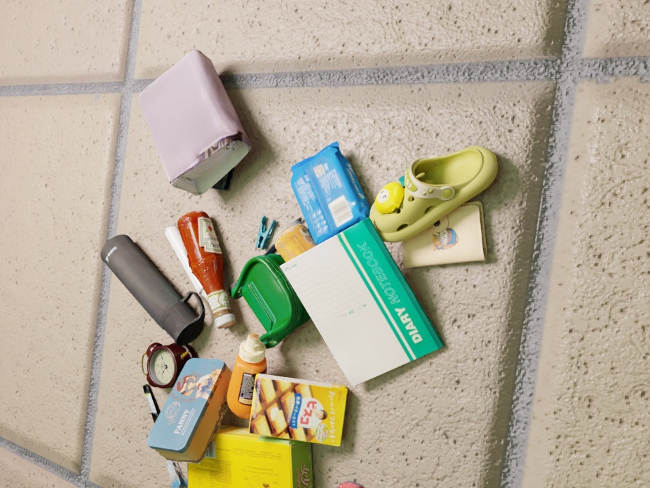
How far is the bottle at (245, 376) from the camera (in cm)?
101.4
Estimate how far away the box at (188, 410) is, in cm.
104.5
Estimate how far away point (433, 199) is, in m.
0.826
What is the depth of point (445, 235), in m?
0.876
